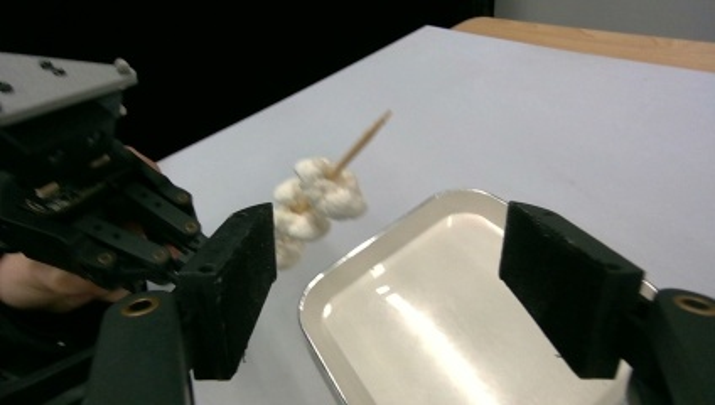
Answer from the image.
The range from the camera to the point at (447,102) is 38 centimetres.
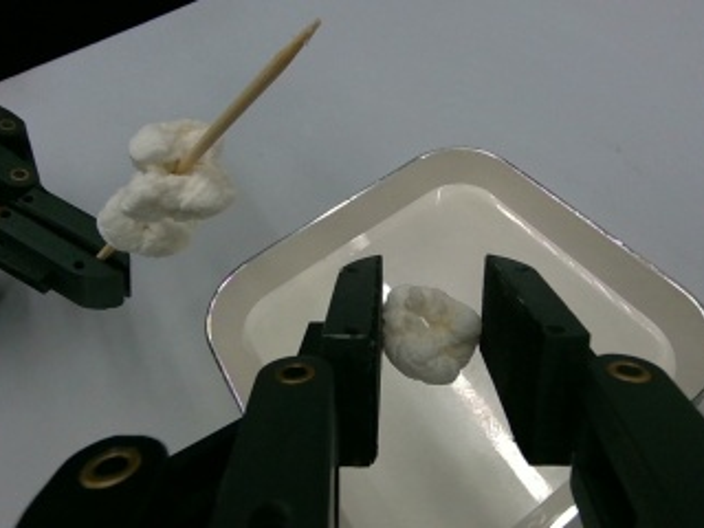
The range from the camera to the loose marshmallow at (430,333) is 9 centimetres.
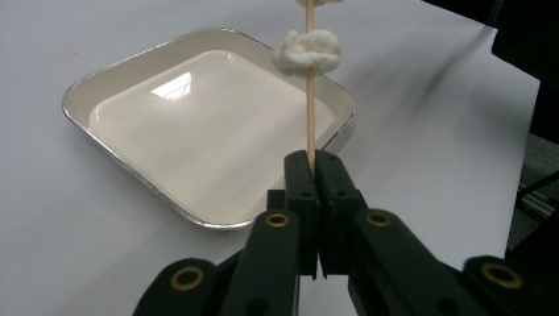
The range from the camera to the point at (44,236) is 13 centimetres.
